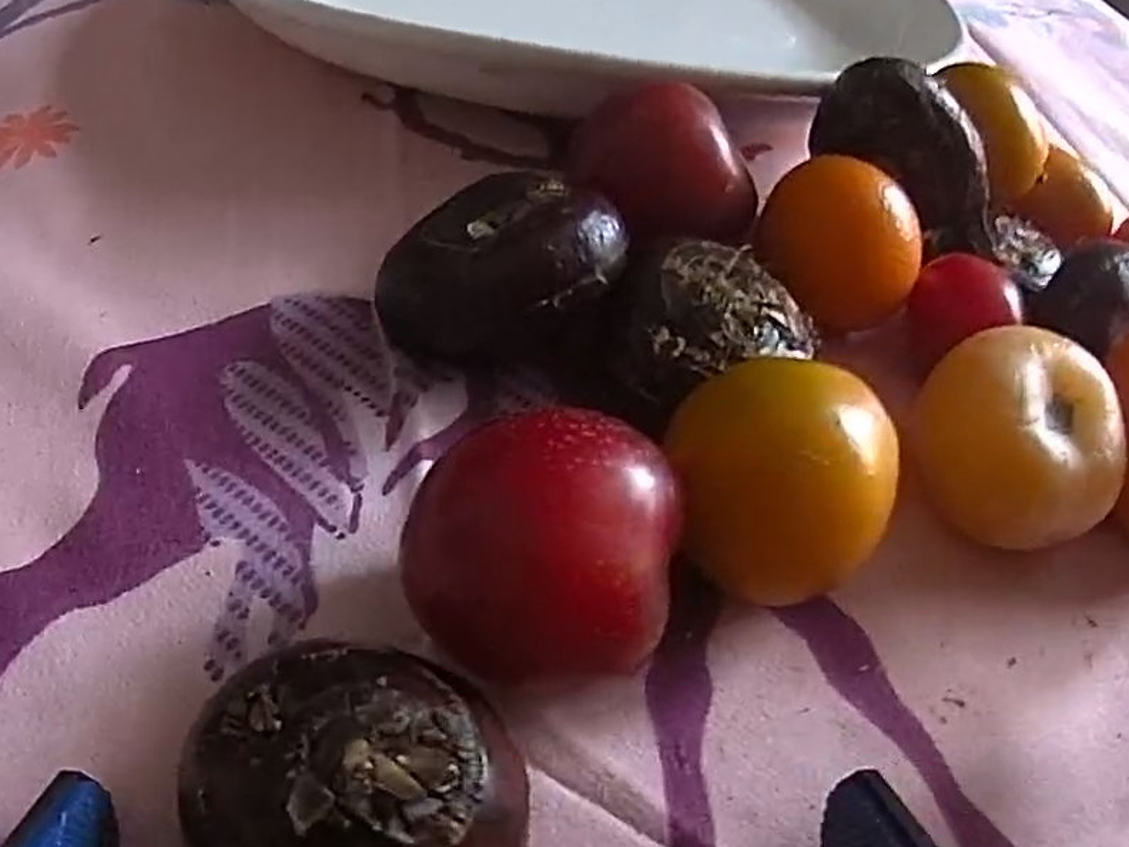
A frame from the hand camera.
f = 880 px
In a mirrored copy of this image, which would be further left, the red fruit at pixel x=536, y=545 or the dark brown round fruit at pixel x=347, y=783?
the red fruit
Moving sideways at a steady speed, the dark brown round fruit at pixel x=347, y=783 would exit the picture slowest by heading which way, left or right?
right
